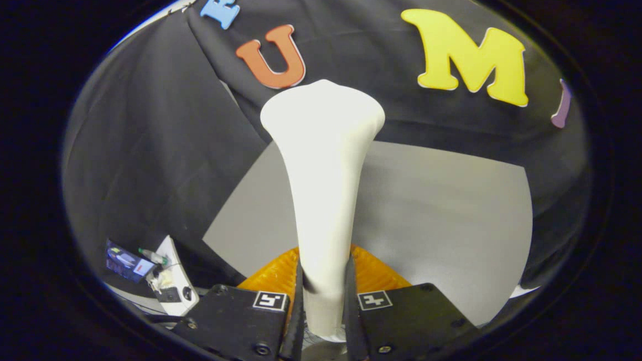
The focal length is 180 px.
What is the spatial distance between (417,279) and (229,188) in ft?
3.18

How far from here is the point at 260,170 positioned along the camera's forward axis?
294 mm

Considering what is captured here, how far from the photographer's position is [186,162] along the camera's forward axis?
0.65 metres

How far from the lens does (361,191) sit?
0.22 metres

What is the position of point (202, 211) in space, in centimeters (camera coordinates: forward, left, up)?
(78.8, 63.9, -19.7)

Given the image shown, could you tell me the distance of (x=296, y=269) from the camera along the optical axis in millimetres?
100

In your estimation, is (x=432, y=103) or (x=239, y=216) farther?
(x=432, y=103)

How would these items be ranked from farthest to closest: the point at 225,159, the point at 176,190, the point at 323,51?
the point at 225,159 > the point at 176,190 > the point at 323,51

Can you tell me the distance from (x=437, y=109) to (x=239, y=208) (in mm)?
565

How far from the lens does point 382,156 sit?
0.782 ft

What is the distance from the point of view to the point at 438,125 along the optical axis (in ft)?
1.45

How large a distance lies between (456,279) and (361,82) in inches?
21.85

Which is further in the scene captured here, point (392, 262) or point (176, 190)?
point (176, 190)

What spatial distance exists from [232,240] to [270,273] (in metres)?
0.17

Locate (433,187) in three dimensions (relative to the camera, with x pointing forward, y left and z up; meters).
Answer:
(0.187, -0.137, -0.011)

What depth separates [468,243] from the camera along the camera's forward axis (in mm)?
131

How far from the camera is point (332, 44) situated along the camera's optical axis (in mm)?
339

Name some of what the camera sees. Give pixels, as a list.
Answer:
- small screen (126, 262)
- white steamer (322, 195)
